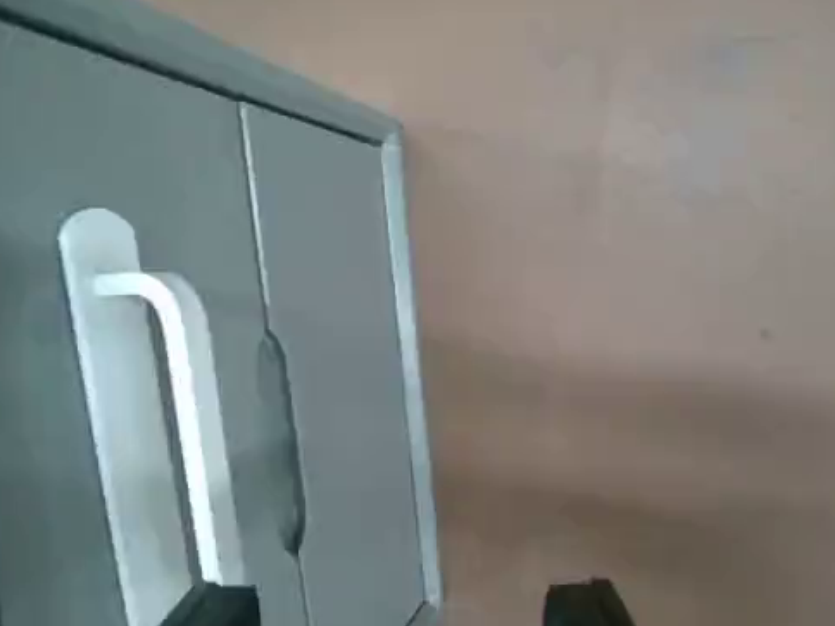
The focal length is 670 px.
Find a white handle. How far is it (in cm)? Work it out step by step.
Position in the image: (100, 256)
Edges: (92, 431), (219, 408)
Apparent size = √((219 − 92)² + (431 − 408)²) = 129 px
Real size ≈ 4.0 cm
Depth = focal length × real size ÷ apparent size = 670 × 4.0 ÷ 129 = 20.8 cm
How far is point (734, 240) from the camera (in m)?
0.39
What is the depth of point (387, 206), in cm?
43.2
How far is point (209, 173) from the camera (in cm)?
26.8
